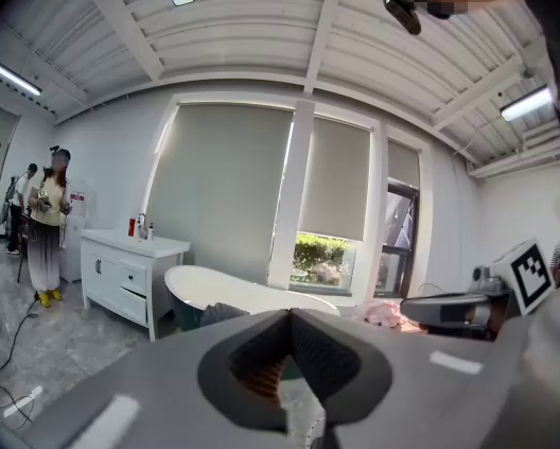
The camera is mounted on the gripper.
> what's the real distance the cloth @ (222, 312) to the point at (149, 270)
The distance from the cloth @ (222, 312) to the point at (149, 270) is 2.2 ft.
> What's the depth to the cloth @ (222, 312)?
From the viewpoint of this photo, the cloth @ (222, 312) is 2.3 ft away.
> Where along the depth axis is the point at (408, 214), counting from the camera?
The point at (408, 214) appears at a camera distance of 6.0 ft.
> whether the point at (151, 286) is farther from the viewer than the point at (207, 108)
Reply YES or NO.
NO
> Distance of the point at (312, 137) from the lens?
The distance from the camera to the point at (312, 137) is 5.4 ft.
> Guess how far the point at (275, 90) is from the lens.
The camera sees the point at (275, 90) at a depth of 4.9 ft.
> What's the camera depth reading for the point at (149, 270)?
From the lens, the point at (149, 270) is about 3.0 ft away.
